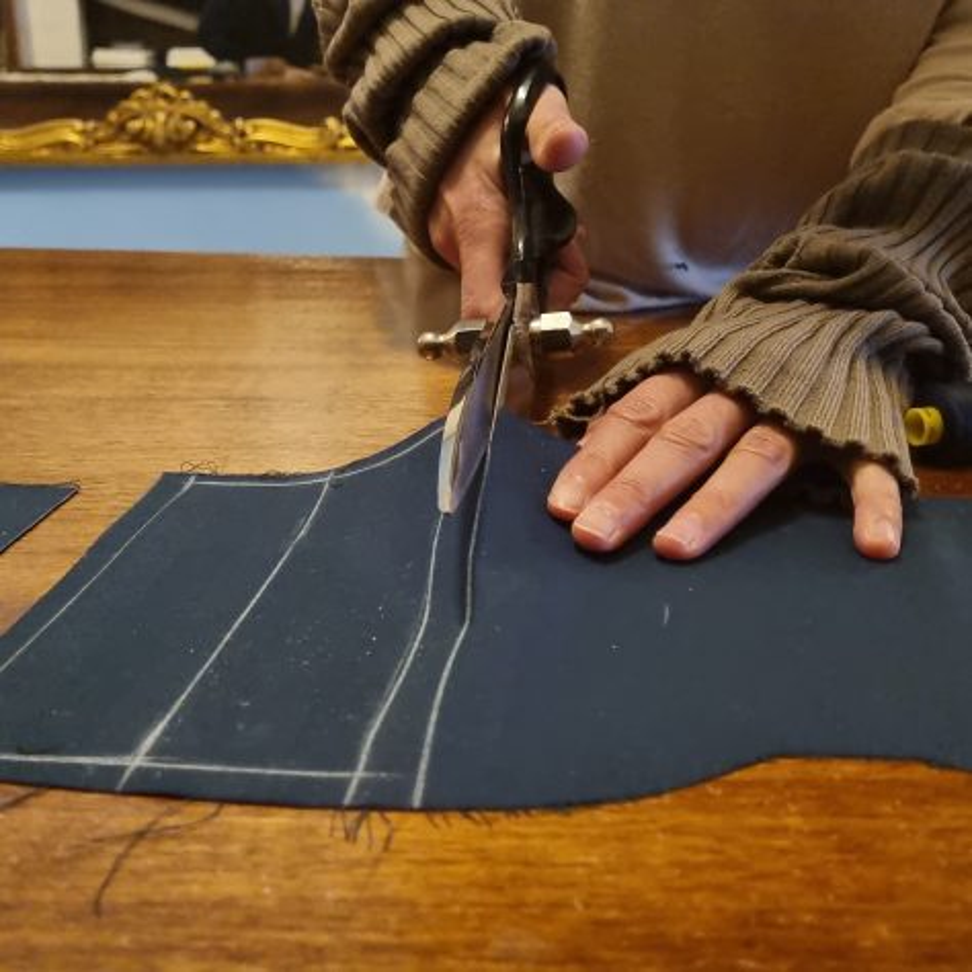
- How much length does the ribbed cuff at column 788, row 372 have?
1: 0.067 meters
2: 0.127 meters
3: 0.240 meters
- 2: 0.127 meters
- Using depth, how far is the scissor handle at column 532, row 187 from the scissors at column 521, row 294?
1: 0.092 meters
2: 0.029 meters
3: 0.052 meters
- 3: 0.052 meters
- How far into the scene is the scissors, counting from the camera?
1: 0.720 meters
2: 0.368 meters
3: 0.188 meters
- 1: 0.720 meters
